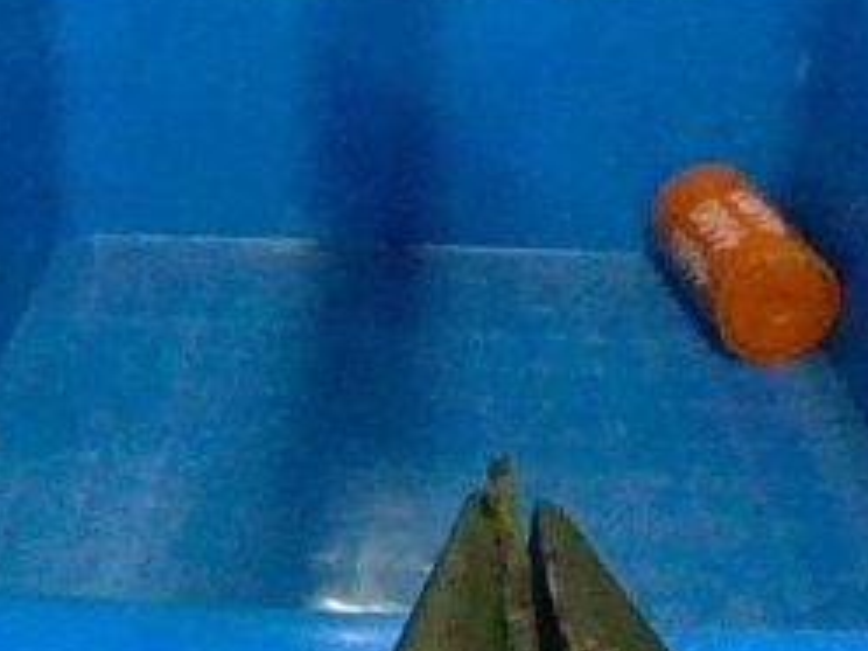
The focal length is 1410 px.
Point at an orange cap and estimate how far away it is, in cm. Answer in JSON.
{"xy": [764, 285], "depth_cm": 49.3}
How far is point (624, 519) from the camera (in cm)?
42.6
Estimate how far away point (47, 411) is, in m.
0.47
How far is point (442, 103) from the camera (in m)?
0.55
